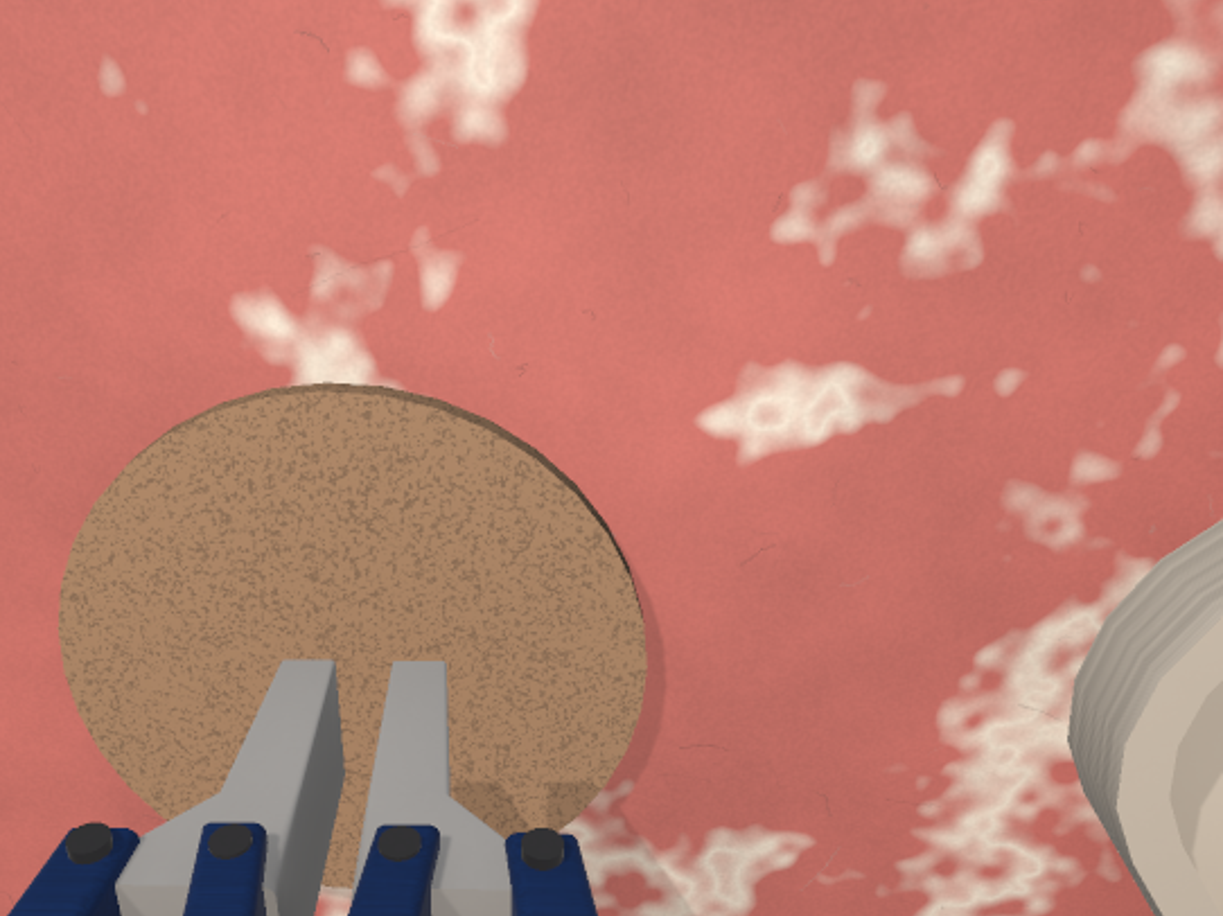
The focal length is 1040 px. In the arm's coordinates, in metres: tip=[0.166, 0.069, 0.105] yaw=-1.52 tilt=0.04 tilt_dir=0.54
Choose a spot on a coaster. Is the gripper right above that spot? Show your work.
Coaster: pixel (362, 585)
Spot straight below the gripper: (389, 632)
Gap right in the picture ≈ -0.005 m
Gap up in the picture ≈ 0.008 m
Picture right, in the arm's axes = (cos(yaw), sin(yaw)) = (cos(-1.52), sin(-1.52)) = (0.051, -0.999)
Picture up, in the arm's axes = (-sin(yaw), cos(yaw)) = (0.999, 0.051)
Move = gap right × picture right + gap up × picture up = -0.005 × (0.051, -0.999) + 0.008 × (0.999, 0.051) = (0.008, 0.005) m
Goal = tip + move = (0.166, 0.069) + (0.008, 0.005) = (0.174, 0.074) m
Length of the move = √(0.008² + 0.005²) = 0.009 m
Lined up (within 0.02 m)? 0.009 < 0.02, so yes
